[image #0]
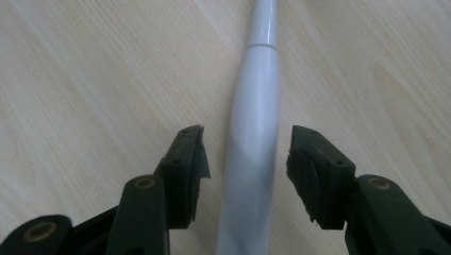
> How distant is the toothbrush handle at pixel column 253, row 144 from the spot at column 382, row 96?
Around 9.0 cm.
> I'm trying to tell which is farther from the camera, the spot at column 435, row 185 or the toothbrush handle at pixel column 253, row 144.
The spot at column 435, row 185.
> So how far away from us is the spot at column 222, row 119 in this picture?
Around 13.3 cm.
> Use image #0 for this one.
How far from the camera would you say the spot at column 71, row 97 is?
Around 12.8 cm.
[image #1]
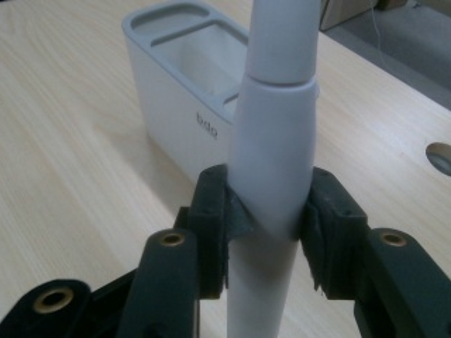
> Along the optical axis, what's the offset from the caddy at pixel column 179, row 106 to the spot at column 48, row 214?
Around 4.2 cm.
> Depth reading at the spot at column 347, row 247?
Around 7.3 cm.
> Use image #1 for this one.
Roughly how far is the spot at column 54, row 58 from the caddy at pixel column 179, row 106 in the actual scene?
Around 25.0 cm.
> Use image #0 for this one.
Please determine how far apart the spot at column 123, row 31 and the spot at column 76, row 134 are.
Around 6.4 cm.
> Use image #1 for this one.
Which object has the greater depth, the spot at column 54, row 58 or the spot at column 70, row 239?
The spot at column 54, row 58.
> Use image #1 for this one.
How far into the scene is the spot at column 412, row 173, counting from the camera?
Around 31.5 cm.
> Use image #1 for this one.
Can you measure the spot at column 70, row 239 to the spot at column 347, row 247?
Around 23.1 cm.
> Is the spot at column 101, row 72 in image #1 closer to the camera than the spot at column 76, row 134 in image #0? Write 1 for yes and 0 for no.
0
